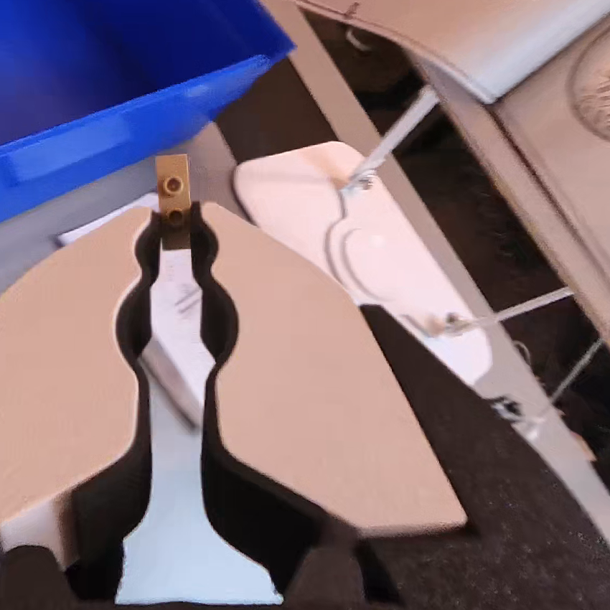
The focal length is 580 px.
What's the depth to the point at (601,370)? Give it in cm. about 205.2cm
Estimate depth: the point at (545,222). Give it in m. about 0.322m
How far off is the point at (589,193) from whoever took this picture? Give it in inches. about 12.0in
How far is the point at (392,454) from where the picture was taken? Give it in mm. about 78mm
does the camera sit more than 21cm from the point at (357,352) no
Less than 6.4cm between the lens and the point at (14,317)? no
